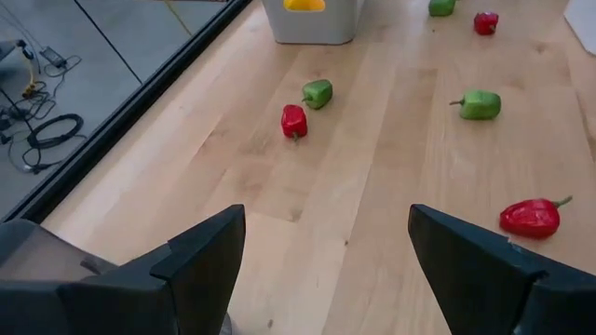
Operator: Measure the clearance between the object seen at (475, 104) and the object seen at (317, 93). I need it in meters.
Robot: 0.129
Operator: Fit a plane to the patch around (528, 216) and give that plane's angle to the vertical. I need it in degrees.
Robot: 69
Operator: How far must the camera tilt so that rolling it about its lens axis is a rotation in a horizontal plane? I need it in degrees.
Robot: 40
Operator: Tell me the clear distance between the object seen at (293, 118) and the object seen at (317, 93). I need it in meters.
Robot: 0.022
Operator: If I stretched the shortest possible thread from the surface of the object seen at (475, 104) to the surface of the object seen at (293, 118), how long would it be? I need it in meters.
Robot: 0.152
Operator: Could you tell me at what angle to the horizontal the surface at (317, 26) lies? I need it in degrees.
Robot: 88
